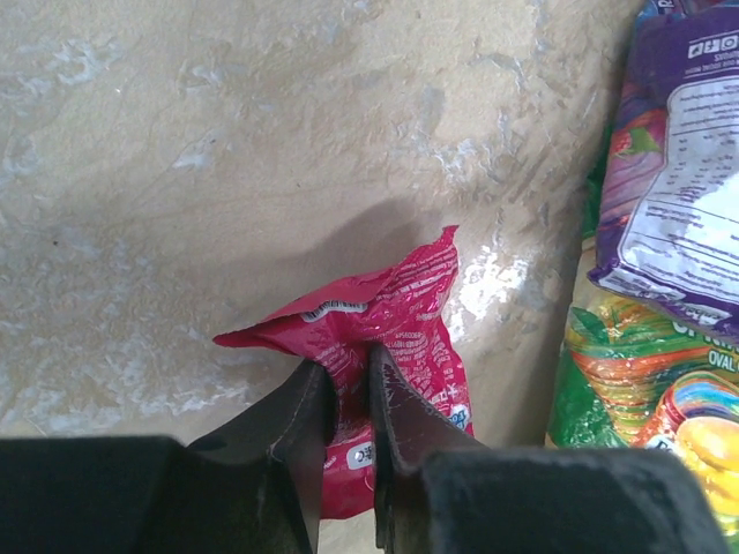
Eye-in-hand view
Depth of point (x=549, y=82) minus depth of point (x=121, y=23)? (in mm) 36
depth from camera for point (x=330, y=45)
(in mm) 136
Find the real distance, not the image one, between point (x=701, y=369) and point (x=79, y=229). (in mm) 208
